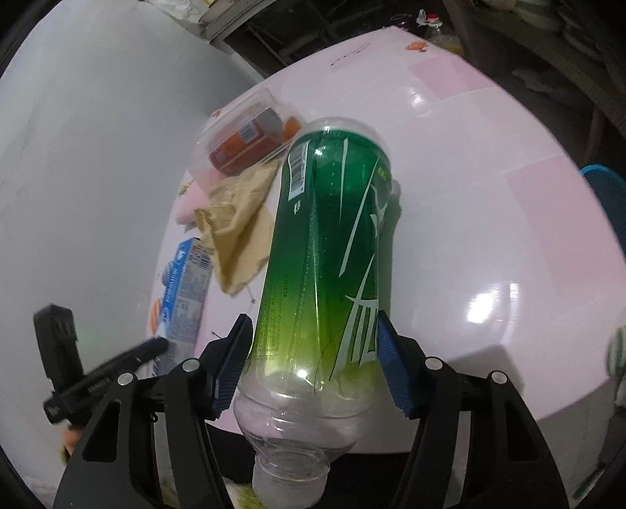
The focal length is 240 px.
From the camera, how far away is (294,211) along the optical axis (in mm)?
117

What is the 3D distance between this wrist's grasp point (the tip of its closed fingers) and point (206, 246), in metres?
0.135

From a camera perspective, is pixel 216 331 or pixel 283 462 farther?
pixel 216 331

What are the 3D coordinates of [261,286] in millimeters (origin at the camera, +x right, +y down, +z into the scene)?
(-42, 24, 208)

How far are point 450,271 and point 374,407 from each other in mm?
90

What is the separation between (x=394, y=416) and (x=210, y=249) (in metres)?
0.200

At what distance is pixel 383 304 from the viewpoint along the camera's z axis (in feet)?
0.456

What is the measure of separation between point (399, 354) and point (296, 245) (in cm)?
6.5

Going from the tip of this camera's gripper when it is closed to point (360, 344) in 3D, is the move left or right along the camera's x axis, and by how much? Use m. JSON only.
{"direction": "right", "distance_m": 0.020}

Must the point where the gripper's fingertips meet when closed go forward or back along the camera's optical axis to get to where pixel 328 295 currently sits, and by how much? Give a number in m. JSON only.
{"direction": "back", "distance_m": 0.031}

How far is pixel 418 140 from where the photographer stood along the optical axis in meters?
0.165

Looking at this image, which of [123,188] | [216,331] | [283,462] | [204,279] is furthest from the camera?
[123,188]

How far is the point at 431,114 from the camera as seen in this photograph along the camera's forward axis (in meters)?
0.166

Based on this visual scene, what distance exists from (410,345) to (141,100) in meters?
0.769

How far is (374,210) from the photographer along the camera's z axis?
4.62 inches

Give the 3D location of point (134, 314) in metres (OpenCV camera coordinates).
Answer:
(-0.342, 0.109, 0.368)

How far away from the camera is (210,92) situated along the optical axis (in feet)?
2.250

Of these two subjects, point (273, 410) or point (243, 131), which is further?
point (243, 131)

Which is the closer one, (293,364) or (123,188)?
(293,364)

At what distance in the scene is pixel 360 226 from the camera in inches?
4.36

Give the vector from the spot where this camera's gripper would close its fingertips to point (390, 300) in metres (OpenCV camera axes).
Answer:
(0.047, -0.011, 0.008)

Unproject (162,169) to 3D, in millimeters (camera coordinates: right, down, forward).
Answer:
(-368, -223, 492)

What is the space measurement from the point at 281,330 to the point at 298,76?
0.470m

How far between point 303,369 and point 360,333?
2.8 cm

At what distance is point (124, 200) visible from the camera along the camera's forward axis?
0.392m

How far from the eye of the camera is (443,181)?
142 mm

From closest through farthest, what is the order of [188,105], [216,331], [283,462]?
[283,462], [216,331], [188,105]
